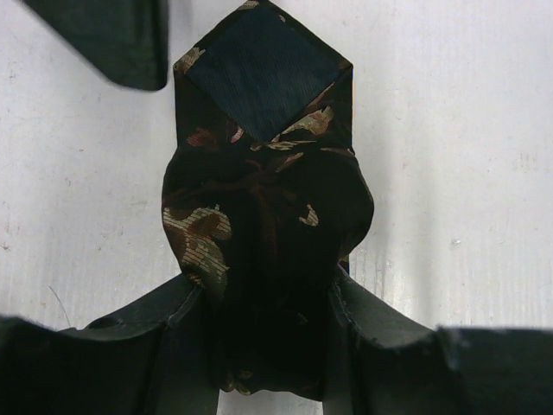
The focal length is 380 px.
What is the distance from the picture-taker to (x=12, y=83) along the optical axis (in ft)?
0.553

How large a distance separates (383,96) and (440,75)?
0.031m

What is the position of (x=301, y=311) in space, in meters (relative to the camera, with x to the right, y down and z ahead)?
(0.008, 0.031, 0.110)

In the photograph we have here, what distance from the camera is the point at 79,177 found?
0.539ft

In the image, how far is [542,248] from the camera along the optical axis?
170mm

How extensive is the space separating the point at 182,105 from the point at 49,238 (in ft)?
0.263

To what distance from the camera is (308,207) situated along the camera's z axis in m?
0.101

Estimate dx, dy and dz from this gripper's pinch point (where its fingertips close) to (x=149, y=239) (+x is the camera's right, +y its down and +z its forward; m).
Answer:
(-0.053, -0.005, 0.013)

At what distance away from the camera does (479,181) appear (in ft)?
0.568

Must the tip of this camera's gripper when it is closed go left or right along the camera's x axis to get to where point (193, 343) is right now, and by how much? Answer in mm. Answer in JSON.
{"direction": "left", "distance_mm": 18}

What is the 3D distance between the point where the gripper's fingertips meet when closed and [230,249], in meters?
0.050

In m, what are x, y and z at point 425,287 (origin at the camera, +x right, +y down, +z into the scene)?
(0.067, 0.036, 0.165)

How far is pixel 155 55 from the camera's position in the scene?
0.076m

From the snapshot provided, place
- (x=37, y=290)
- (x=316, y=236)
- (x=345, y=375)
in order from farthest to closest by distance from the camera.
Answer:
(x=37, y=290) > (x=316, y=236) > (x=345, y=375)

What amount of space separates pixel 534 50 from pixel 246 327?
0.636 ft

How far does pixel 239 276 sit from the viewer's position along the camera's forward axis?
0.104 metres

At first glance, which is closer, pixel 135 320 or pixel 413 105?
pixel 135 320

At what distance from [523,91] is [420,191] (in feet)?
0.246

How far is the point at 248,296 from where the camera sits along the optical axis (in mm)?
106

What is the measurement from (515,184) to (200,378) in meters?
0.164

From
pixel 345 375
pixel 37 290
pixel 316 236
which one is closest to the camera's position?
pixel 345 375

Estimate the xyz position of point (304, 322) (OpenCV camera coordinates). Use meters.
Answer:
(0.008, 0.035, 0.111)

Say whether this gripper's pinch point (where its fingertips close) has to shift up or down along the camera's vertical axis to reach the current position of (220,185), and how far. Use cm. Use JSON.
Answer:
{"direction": "up", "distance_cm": 2.5}

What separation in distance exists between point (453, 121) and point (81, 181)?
172mm

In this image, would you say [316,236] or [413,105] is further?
[413,105]

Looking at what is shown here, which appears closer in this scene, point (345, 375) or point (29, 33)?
point (345, 375)

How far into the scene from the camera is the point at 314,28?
0.586ft
